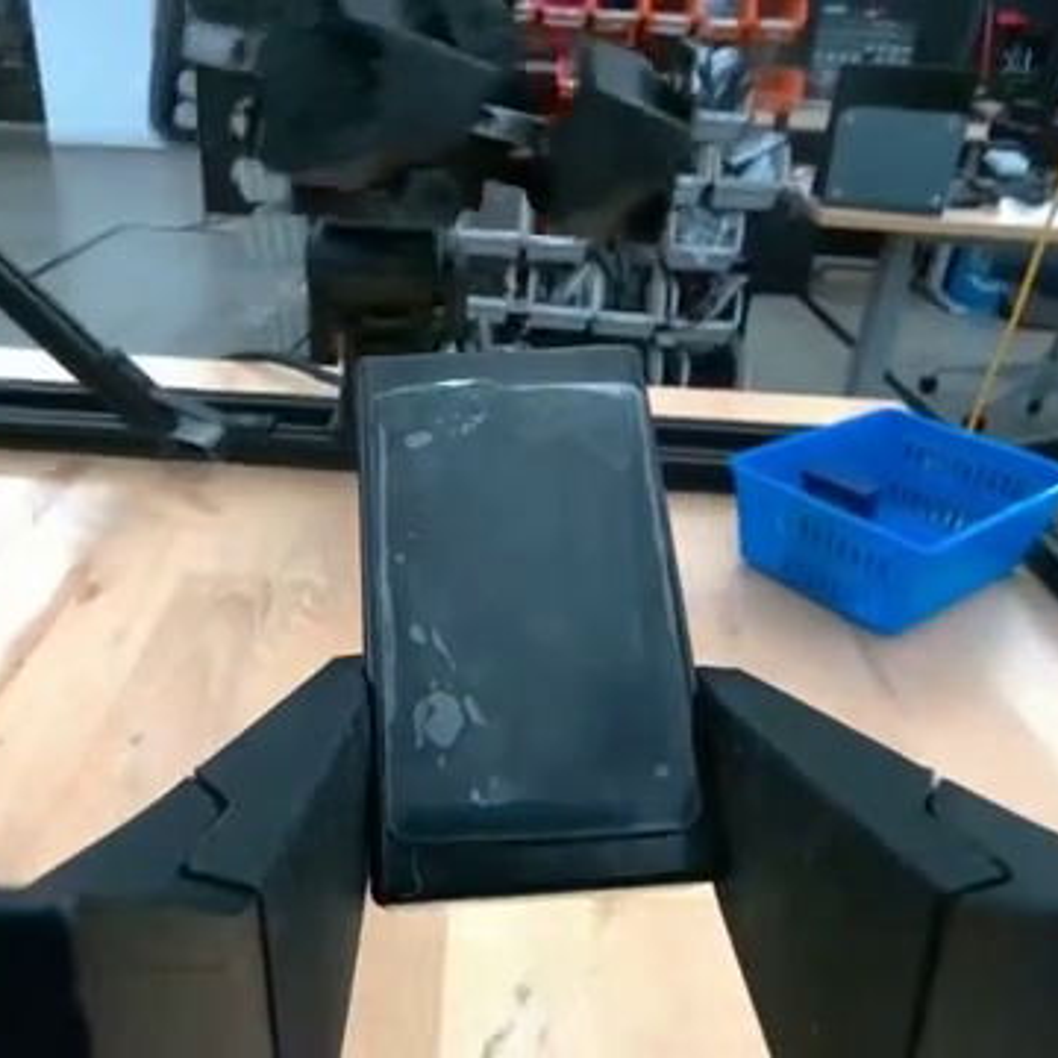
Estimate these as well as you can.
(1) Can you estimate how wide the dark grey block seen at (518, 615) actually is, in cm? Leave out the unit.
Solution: 3.3
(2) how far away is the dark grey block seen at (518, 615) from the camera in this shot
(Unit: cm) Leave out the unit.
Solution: 9.8
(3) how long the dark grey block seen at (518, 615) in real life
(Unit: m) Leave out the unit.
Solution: 0.058
